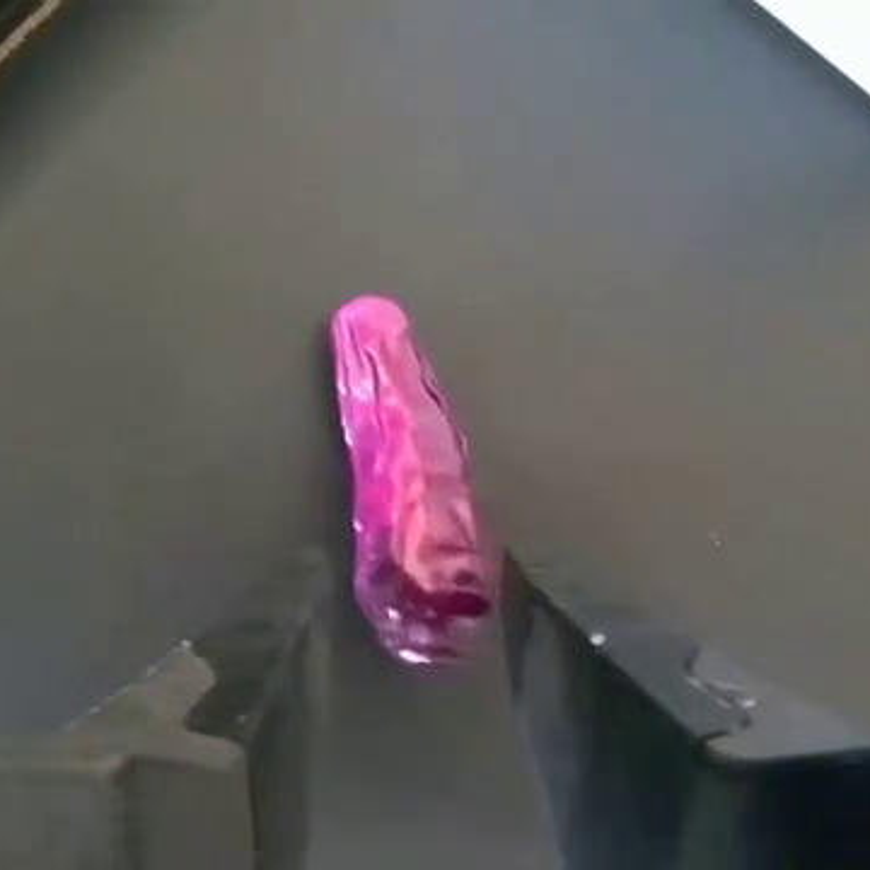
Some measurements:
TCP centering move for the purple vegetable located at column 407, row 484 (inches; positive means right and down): -0.1, -0.5
